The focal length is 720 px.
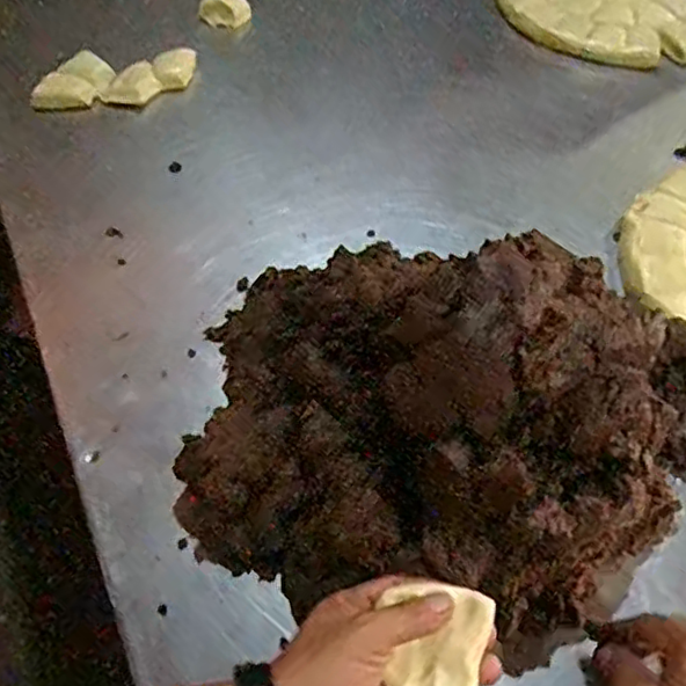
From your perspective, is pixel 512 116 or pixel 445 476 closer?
pixel 445 476

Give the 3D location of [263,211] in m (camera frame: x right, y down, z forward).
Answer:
(-0.081, -0.135, 0.736)

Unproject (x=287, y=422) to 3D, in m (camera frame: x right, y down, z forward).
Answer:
(-0.040, 0.058, 0.525)

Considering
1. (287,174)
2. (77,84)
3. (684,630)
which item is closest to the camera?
(684,630)

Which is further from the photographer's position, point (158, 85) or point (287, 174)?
point (158, 85)

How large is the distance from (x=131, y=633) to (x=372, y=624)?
22.2 cm

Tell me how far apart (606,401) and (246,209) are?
0.434 m

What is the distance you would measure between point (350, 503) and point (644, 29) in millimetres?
756

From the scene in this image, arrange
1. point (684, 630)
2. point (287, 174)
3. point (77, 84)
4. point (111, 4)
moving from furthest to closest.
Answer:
point (111, 4), point (77, 84), point (287, 174), point (684, 630)

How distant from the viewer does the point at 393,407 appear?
486mm

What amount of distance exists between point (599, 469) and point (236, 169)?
49.0 centimetres

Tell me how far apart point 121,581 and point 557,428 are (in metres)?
0.325

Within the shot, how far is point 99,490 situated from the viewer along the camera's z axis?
0.580m

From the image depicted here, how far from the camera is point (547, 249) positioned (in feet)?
1.487

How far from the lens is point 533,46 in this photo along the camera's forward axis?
33.50 inches

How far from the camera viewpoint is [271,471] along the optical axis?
524mm

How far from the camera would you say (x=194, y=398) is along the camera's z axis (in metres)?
0.621

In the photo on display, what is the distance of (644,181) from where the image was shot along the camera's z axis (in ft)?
2.493

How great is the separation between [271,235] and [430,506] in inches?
14.45

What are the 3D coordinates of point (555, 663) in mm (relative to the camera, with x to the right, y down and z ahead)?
(142, 214, 483)

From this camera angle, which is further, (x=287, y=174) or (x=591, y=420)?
(x=287, y=174)

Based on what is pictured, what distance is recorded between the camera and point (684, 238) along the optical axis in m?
0.686

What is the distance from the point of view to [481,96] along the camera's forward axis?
0.785 metres
